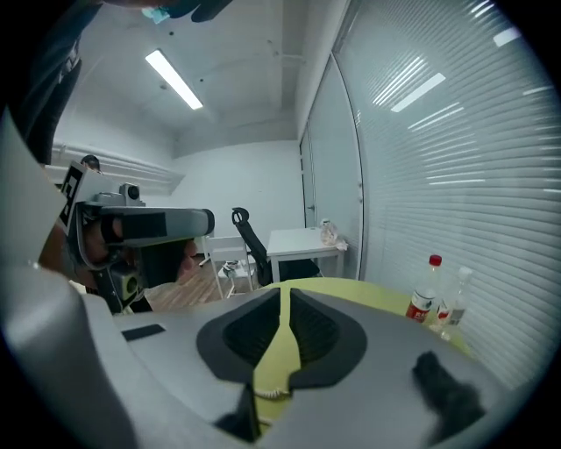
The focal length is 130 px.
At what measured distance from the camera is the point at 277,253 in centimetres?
92.9

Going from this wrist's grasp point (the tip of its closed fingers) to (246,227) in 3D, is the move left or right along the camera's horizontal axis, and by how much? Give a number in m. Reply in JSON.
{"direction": "left", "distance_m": 0.347}

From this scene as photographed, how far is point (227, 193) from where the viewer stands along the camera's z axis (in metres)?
2.792

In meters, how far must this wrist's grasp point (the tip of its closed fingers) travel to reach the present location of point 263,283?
1.257

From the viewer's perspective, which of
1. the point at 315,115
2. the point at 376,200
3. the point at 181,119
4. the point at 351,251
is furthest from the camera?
the point at 181,119

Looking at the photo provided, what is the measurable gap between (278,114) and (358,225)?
126.81 inches

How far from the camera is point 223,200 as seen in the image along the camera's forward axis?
2.806 meters

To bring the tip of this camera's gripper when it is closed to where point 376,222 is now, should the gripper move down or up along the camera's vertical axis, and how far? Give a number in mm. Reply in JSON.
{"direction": "up", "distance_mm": 57}

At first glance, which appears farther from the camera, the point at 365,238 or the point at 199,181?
the point at 199,181

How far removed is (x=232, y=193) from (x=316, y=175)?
190.6cm

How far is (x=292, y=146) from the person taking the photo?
2721 millimetres

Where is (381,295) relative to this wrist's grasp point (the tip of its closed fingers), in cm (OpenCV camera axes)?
(40.2, 23.9, 31.0)

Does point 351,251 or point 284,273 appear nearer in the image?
point 351,251

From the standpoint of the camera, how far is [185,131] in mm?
2542

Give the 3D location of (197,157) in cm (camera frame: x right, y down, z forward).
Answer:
(-205.0, -157.8, 265.8)

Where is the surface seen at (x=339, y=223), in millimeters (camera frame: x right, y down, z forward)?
(512, 1, 1140)

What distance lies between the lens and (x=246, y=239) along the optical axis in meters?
1.059

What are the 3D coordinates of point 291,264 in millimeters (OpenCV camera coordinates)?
(87, 428, 1328)

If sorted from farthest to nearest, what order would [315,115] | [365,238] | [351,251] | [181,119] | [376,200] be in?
[181,119]
[315,115]
[351,251]
[365,238]
[376,200]

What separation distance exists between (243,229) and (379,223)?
98.7 centimetres

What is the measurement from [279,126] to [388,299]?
11.284 feet

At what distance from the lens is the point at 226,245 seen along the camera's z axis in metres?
1.164

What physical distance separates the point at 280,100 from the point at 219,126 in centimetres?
154.3

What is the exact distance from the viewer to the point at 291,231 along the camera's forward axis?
5.325ft

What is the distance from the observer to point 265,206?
286.4cm

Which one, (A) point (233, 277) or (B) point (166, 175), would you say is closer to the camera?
(A) point (233, 277)

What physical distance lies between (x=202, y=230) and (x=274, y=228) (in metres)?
2.831
